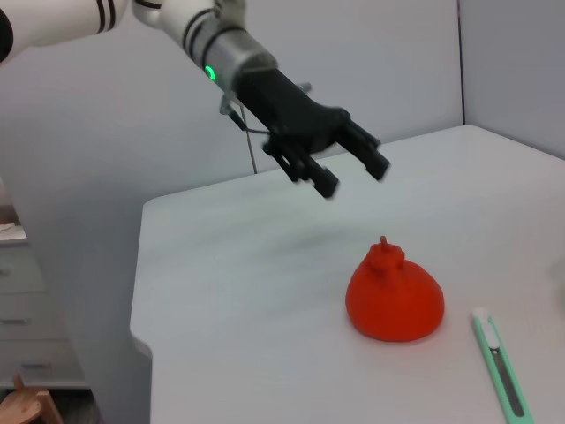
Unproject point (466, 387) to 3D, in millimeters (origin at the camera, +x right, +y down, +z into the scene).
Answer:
(128, 125, 387)

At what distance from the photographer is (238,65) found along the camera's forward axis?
488 millimetres

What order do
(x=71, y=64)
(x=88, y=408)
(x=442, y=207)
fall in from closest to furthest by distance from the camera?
(x=442, y=207)
(x=71, y=64)
(x=88, y=408)

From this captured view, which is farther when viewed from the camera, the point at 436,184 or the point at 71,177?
the point at 71,177

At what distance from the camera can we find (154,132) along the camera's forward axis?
0.852 m

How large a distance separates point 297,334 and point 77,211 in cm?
54.1

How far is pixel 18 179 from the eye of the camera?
2.737ft

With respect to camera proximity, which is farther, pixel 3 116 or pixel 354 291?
pixel 3 116

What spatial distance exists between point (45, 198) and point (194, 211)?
0.253m

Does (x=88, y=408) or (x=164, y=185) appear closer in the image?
(x=164, y=185)

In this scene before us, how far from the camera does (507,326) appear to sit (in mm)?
440

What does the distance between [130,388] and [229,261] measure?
546 millimetres

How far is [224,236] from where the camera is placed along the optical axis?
698 mm

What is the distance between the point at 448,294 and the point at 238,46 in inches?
11.79

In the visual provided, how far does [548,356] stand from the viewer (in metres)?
0.401

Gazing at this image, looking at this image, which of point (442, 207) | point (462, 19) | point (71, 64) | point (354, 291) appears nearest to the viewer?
point (354, 291)

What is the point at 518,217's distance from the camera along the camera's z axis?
0.608 meters

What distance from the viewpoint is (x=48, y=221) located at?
87.3cm

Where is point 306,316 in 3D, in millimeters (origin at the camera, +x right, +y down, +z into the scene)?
(17, 97, 501)

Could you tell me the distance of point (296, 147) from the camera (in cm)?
46.5

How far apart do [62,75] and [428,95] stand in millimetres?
596

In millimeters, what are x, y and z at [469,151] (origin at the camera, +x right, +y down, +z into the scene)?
(280, -95, 834)

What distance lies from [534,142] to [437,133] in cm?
17.2
